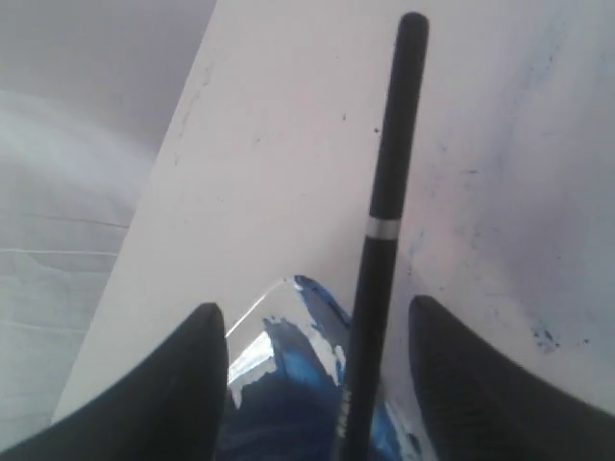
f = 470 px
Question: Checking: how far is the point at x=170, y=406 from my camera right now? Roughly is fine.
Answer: 8 cm or so.

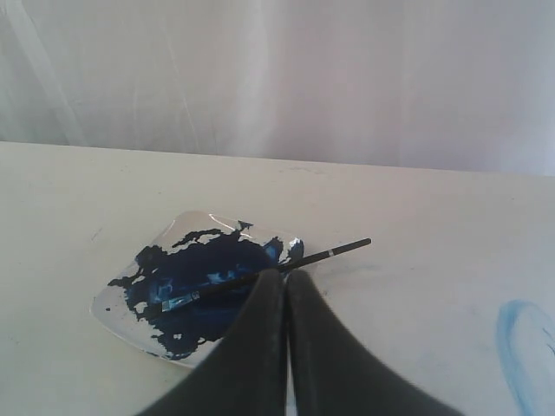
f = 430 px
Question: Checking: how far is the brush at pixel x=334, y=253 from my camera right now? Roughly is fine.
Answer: 58 cm or so.

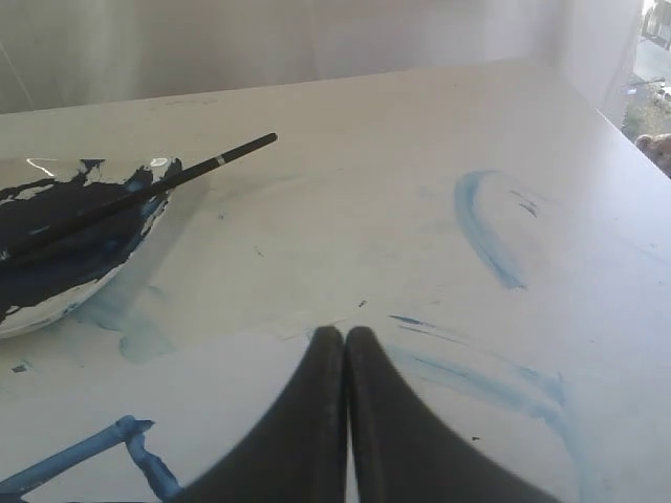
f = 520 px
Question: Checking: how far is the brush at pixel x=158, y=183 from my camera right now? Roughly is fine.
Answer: 46 cm or so.

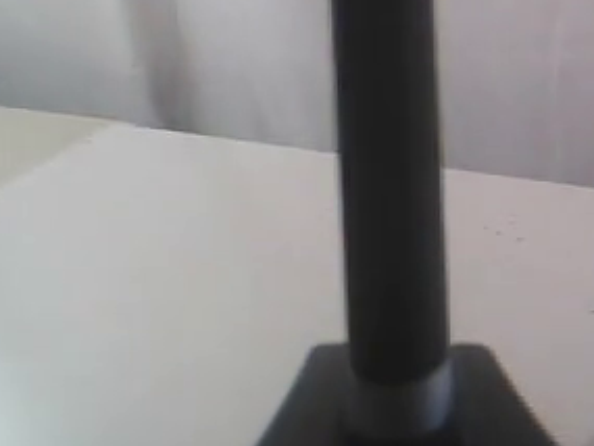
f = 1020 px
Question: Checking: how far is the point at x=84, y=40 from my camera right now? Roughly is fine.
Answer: 152 cm or so.

